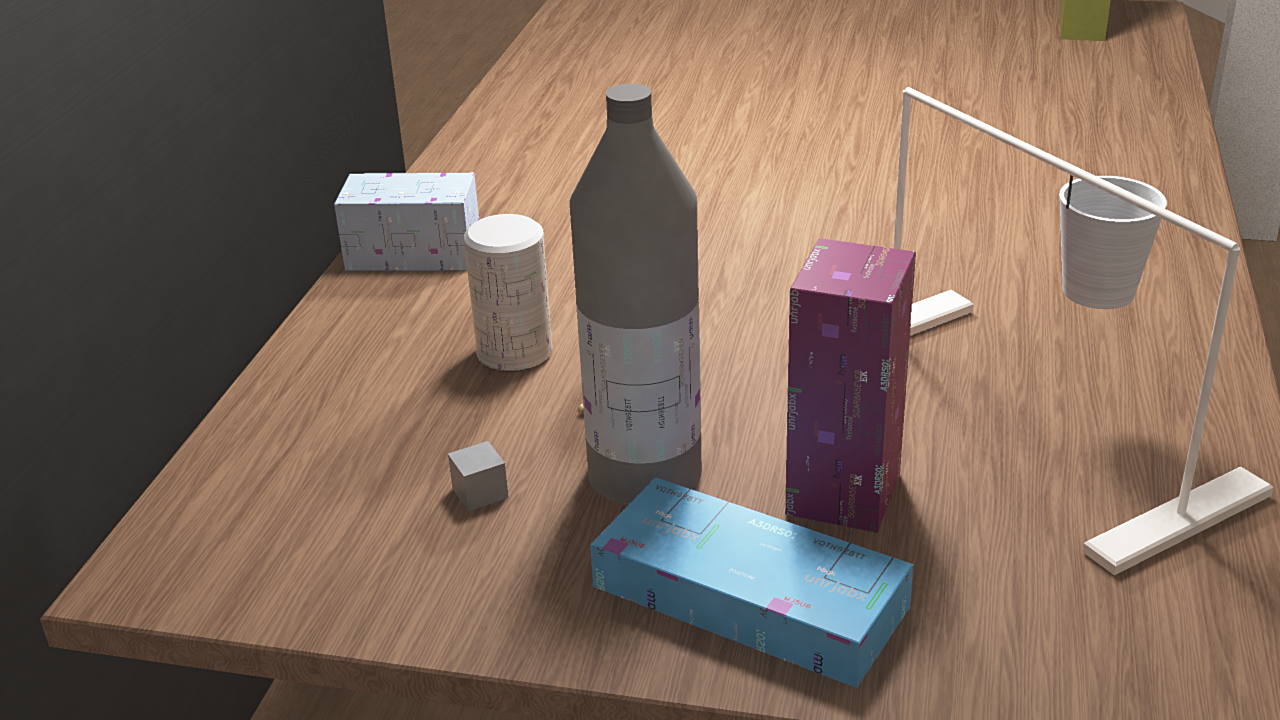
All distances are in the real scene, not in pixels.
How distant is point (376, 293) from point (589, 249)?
44.5 cm

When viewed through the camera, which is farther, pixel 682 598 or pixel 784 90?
pixel 784 90

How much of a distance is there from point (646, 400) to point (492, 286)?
0.227m

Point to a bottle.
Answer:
(637,306)

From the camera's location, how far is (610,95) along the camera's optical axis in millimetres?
971

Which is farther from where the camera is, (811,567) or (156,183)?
(156,183)

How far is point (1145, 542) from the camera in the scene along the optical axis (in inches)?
40.55

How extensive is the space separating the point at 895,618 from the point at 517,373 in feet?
1.408

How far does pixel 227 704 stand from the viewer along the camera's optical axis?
195.2 centimetres

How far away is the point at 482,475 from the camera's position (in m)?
1.097

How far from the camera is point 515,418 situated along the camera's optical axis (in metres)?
1.208

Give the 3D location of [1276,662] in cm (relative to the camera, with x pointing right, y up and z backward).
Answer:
(40.7, -19.3, -94.5)

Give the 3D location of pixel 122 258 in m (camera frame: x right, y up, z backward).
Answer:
(-0.565, 0.111, -1.613)

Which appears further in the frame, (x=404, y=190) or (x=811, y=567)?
(x=404, y=190)

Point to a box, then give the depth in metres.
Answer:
(406,221), 1.397 metres

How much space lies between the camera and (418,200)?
1.390 metres

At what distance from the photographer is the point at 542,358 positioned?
1.269m

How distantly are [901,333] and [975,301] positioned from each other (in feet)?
1.125

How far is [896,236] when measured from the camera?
124.4 cm
